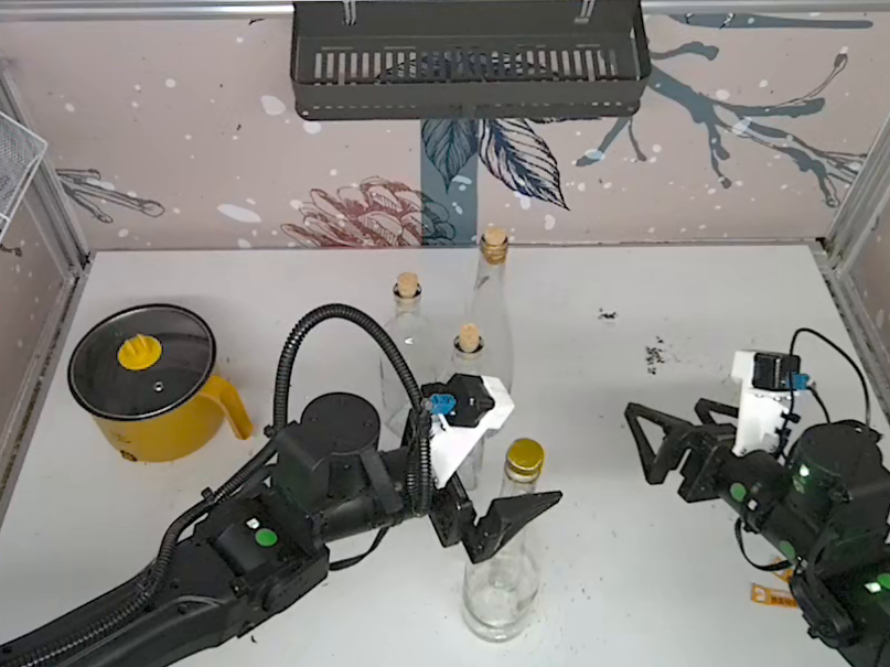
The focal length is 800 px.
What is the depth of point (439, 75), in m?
1.07
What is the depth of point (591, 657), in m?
0.85
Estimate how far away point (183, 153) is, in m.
1.14
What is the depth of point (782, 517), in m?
0.65
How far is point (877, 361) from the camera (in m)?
1.15
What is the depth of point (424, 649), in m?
0.86
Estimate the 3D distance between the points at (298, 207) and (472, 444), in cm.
70.7
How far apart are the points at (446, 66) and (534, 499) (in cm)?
64.8
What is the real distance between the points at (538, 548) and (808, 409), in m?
0.30
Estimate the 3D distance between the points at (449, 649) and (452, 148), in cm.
66.6
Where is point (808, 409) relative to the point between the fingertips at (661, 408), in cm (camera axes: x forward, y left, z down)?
-12.2, -8.6, -1.3
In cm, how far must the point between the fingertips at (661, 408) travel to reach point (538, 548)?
18.9
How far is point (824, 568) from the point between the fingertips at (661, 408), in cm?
22.1
